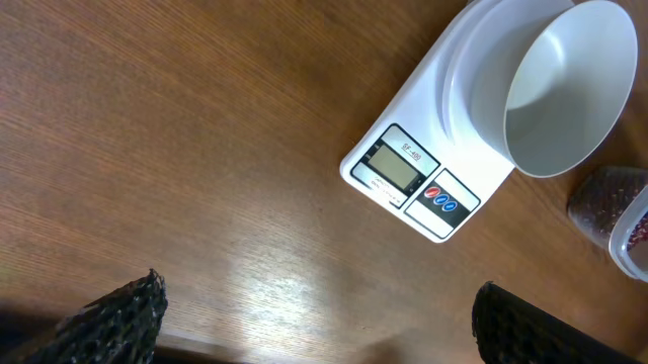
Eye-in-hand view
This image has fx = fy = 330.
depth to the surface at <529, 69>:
10.3 inches
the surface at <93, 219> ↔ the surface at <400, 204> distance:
9.7 inches
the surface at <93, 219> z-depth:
9.3 inches
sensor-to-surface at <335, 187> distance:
11.5 inches
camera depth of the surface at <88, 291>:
10.0 inches
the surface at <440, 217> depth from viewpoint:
12.8 inches
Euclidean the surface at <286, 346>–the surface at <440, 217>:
8.2 inches
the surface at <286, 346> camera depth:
13.6 inches
